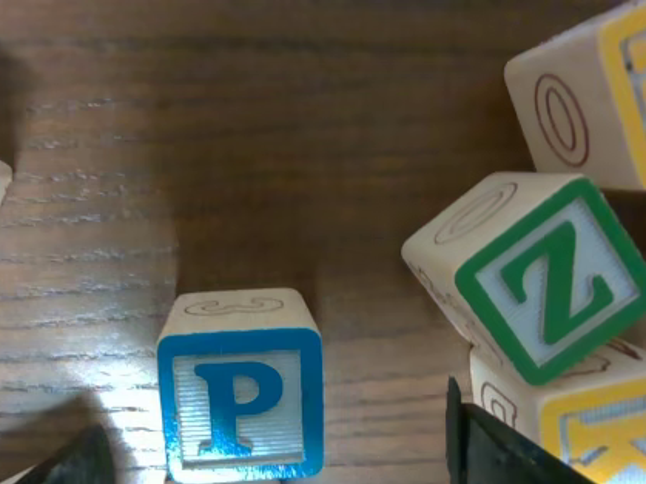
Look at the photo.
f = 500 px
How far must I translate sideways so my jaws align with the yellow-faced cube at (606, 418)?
Around 6.5 centimeters to the right.

